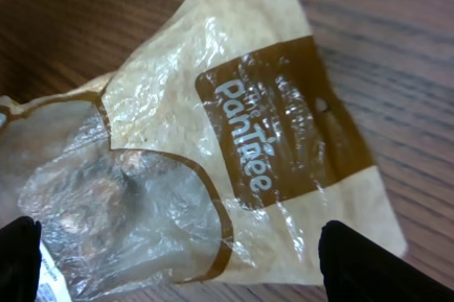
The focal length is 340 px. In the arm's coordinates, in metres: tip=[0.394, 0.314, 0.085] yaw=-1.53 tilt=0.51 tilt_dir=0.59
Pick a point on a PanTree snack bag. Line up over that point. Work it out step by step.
PanTree snack bag: pixel (183, 167)
Going straight down, the gripper lands at: (228, 186)
Error right in the picture ≈ -0.023 m
Error up in the picture ≈ 0.008 m
Picture right, in the arm's axes = (cos(yaw), sin(yaw)) = (cos(-1.53), sin(-1.53)) = (0.041, -0.999)
Picture up, in the arm's axes = (-sin(yaw), cos(yaw)) = (0.999, 0.041)
Move = error right * picture right + error up * picture up = -0.023 * (0.041, -0.999) + 0.008 * (0.999, 0.041) = (0.007, 0.023) m
Target = tip + move = (0.394, 0.314) + (0.007, 0.023) = (0.401, 0.337) m
Distance to move = sqrt(0.007^2 + 0.023^2) = 0.024 m
Lined up before the move (within 0.02 m)? 0.024 >= 0.02, so no
